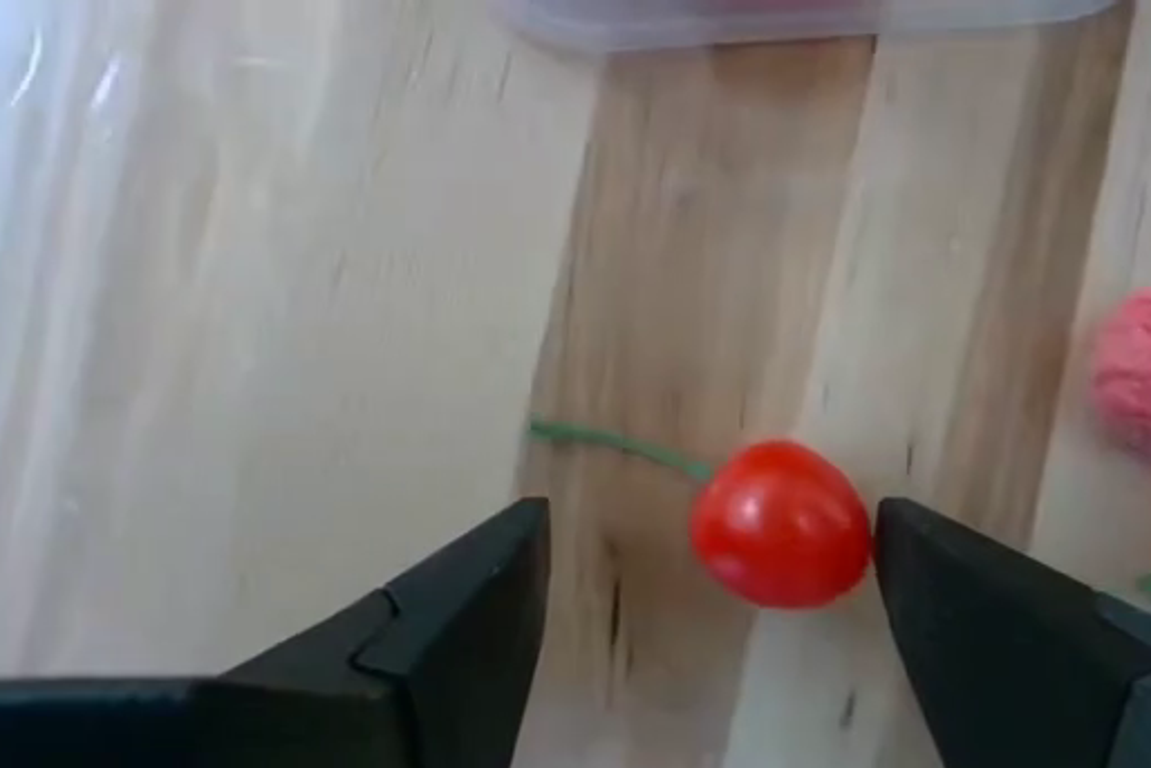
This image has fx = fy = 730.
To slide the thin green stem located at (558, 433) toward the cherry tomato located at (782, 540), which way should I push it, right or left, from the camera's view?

right

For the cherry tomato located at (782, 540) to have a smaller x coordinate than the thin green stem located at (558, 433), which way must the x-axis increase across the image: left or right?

left

